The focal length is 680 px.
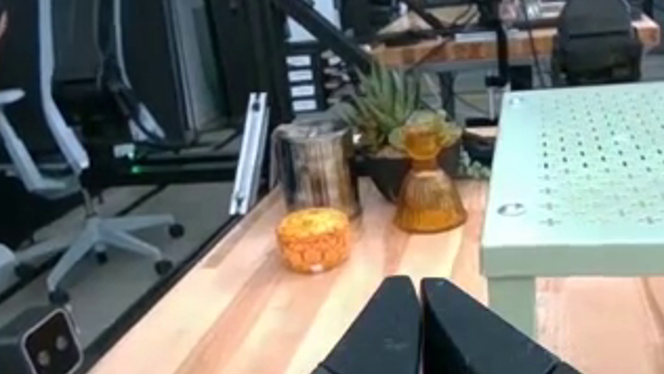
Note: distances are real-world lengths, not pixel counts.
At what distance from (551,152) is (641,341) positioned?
18.2 cm

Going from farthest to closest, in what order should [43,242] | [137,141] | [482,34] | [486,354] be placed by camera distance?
1. [43,242]
2. [482,34]
3. [137,141]
4. [486,354]

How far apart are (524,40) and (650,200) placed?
1.435 m

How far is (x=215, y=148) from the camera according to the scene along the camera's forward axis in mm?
897

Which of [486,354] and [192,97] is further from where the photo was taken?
[192,97]

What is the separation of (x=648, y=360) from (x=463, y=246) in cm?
20.8

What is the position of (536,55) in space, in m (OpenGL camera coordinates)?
(0.481, 0.307, -1.585)

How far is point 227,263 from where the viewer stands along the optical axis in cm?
61.2

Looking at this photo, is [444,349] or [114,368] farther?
[114,368]

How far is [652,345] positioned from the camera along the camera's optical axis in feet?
1.334

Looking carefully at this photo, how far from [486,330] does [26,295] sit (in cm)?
253.6

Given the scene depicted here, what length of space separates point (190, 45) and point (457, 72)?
2193 millimetres

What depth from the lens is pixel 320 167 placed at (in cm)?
65.1

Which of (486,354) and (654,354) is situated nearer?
(486,354)

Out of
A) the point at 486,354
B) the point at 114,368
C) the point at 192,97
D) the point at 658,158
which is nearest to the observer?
the point at 486,354

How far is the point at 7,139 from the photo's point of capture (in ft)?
7.527

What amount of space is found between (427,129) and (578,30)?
181mm

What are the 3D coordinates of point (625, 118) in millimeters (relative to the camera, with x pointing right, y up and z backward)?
(150, 35, -341)

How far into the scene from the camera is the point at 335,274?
1.854 feet

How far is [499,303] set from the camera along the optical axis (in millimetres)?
226

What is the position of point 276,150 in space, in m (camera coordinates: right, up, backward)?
(-0.053, 0.036, -0.676)

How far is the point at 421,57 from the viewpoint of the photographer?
1.654 meters

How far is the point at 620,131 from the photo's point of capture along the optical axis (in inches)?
12.70
